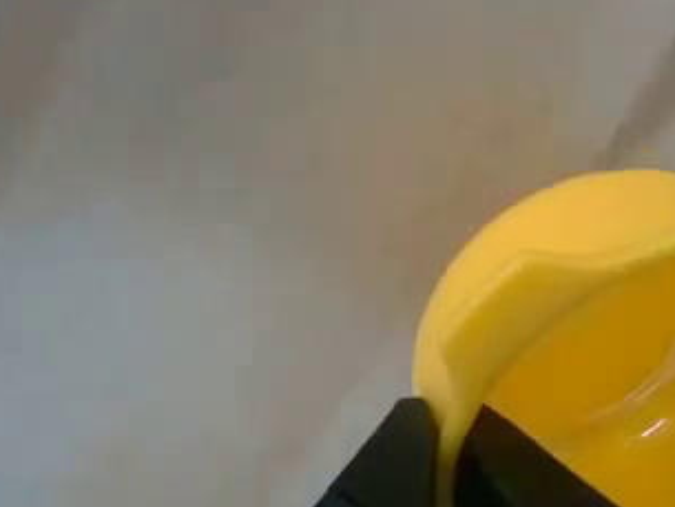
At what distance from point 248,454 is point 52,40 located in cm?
8.9

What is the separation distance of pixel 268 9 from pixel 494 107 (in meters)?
0.044

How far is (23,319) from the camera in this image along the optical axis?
0.442ft

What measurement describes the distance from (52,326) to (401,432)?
7.7 centimetres

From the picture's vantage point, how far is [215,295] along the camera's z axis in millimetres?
139

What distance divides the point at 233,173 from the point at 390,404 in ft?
0.202

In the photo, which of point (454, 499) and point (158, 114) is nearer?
point (454, 499)

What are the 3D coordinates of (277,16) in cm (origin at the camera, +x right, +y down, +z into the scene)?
(-1.0, -3.9, 12.2)

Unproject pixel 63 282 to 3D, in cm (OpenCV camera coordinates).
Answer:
(-5.0, 0.5, 13.3)

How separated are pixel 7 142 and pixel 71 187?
12mm

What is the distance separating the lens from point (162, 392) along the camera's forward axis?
0.477 feet

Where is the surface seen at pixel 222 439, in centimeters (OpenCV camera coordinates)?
(-2.4, 4.0, 15.2)

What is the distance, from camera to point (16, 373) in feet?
0.454

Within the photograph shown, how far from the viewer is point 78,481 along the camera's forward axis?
150 millimetres

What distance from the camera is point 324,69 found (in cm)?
12.6

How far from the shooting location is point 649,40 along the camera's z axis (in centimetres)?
13.4

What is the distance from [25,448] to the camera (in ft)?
0.476

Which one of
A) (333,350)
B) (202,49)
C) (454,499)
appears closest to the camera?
(454,499)

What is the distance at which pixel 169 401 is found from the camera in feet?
0.480

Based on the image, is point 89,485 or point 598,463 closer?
point 598,463

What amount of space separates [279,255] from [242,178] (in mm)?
17

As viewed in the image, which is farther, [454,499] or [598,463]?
[598,463]

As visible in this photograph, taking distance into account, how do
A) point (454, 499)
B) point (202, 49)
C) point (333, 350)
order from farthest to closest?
1. point (333, 350)
2. point (202, 49)
3. point (454, 499)
